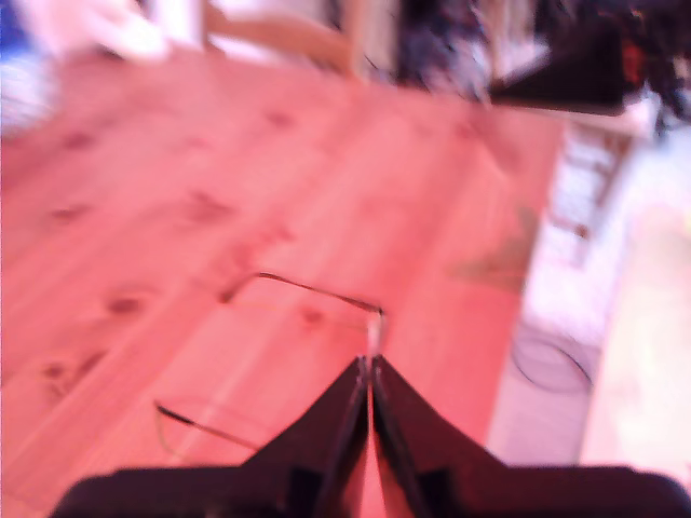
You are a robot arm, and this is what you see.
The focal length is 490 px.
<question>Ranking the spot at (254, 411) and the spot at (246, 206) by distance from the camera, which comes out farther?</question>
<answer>spot at (246, 206)</answer>
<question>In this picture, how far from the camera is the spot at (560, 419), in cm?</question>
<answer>33</answer>
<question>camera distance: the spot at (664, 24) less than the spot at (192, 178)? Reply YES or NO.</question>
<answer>YES</answer>
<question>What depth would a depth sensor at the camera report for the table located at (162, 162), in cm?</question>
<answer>55</answer>
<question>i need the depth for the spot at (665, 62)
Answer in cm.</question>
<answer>29</answer>
